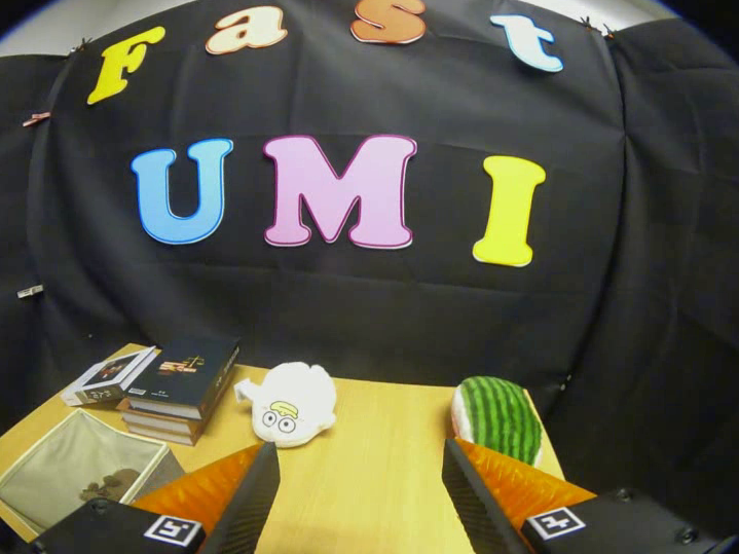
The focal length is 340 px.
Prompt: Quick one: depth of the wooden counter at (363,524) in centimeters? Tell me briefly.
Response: Depth: 35.0 centimetres.

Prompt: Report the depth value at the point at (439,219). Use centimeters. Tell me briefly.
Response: Depth: 78.7 centimetres.

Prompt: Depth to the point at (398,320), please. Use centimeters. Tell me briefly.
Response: Close to 85.8 centimetres.

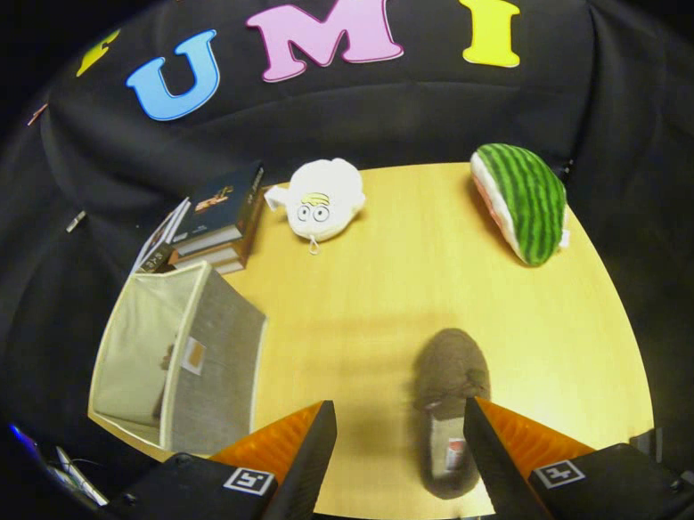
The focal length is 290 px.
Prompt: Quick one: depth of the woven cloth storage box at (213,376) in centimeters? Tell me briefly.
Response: Depth: 31.0 centimetres.

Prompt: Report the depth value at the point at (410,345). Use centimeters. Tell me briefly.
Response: Depth: 37.9 centimetres.

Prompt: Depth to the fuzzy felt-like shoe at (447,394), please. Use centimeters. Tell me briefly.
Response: Close to 25.1 centimetres.

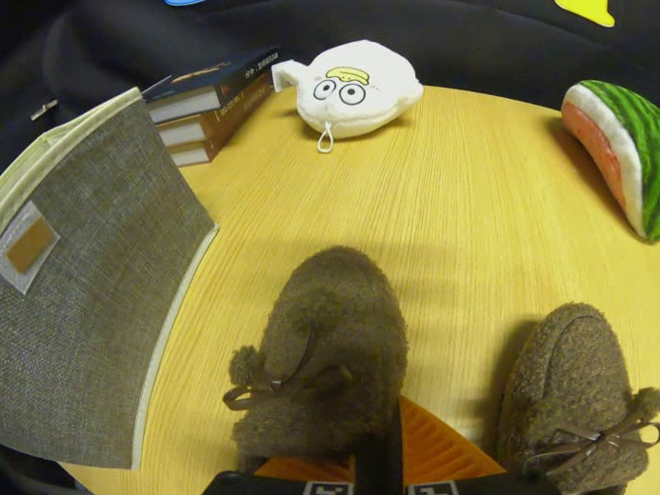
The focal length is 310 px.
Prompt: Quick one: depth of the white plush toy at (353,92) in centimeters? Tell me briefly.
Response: Depth: 32.1 centimetres.

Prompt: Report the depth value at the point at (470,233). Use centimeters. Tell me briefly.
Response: Depth: 25.7 centimetres.

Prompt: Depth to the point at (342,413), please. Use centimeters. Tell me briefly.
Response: Close to 10.0 centimetres.

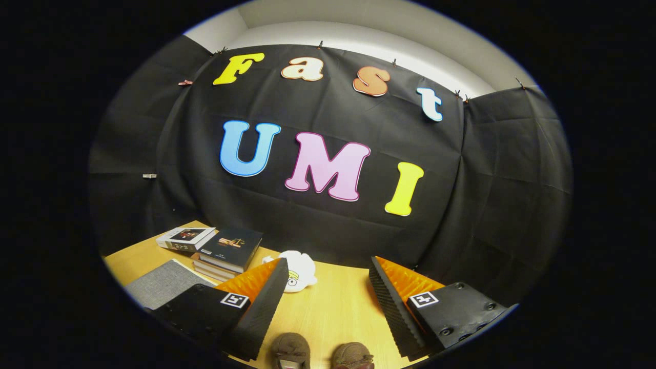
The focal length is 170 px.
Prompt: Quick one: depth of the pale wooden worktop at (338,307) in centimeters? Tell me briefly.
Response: Depth: 41.6 centimetres.

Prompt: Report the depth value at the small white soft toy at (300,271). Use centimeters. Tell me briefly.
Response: Depth: 47.6 centimetres.

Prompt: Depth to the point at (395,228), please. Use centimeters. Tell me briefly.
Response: Close to 85.3 centimetres.

